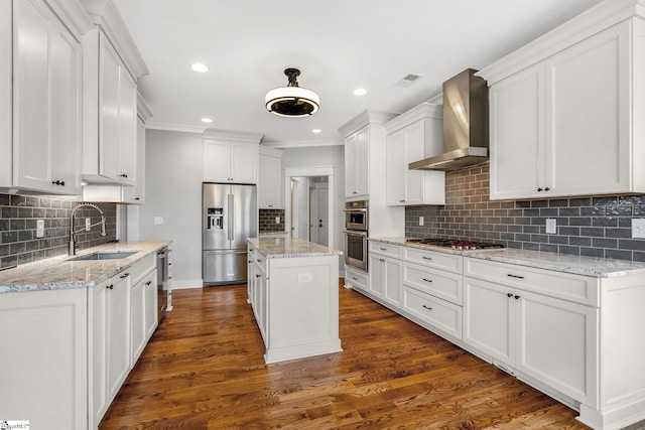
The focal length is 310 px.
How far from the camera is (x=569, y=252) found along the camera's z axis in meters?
2.37

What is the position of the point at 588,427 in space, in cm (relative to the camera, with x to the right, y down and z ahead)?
(148, 119, 171)

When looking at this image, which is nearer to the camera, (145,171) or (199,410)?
(199,410)

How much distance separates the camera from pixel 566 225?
239 cm

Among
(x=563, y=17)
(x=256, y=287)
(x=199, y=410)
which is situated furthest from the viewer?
(x=256, y=287)

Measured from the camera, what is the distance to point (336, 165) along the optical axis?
5773mm

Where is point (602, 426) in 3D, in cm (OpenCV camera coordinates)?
(153, 116, 167)

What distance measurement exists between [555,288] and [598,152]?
0.91 m

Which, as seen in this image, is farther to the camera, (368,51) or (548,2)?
(368,51)

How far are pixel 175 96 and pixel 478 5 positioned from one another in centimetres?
319

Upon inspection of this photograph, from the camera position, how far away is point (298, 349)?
255 centimetres

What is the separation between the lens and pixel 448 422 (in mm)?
1760

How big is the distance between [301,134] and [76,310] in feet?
14.3

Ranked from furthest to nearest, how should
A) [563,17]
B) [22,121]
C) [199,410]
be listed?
[563,17] → [199,410] → [22,121]

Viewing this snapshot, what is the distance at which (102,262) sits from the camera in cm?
207

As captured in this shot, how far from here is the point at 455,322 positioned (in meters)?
2.69

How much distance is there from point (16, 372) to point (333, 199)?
472 cm

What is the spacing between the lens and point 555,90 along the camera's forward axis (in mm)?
2180

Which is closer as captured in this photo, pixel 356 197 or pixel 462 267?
pixel 462 267

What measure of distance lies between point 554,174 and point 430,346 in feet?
5.67

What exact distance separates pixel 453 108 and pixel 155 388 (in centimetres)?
345

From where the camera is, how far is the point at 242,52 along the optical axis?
268cm

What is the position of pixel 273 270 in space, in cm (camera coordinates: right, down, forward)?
(-40, 45, 249)
